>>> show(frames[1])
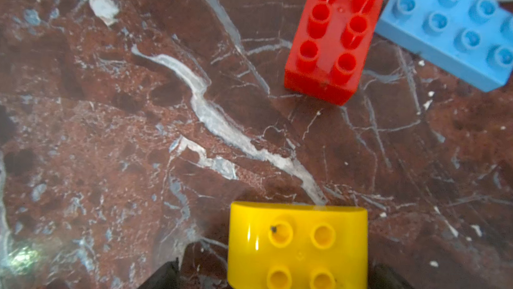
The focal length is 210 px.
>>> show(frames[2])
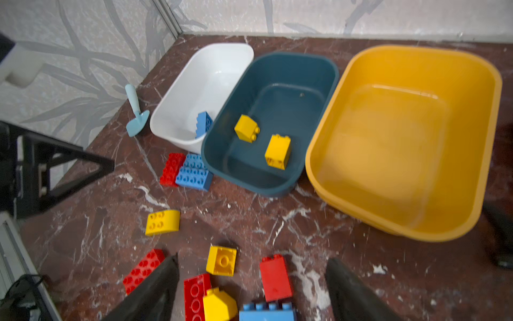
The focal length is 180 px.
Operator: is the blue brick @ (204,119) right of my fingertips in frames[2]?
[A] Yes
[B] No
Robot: B
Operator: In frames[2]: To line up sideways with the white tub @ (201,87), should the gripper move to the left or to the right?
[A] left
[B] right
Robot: A
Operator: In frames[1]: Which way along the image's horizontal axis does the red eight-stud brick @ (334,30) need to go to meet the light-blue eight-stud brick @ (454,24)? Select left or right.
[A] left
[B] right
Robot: B
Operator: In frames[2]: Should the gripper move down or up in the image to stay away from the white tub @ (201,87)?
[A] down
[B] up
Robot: A
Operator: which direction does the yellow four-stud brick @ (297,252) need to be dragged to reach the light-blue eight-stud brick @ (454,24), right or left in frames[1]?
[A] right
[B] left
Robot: A
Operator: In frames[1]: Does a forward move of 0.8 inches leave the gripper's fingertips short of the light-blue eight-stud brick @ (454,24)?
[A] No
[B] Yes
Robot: B
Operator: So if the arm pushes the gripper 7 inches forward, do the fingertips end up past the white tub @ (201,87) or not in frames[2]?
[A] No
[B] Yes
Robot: A
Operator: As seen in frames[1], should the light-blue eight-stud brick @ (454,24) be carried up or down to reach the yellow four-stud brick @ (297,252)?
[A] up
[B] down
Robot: B
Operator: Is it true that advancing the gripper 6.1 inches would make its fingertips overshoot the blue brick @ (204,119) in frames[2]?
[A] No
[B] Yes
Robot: A
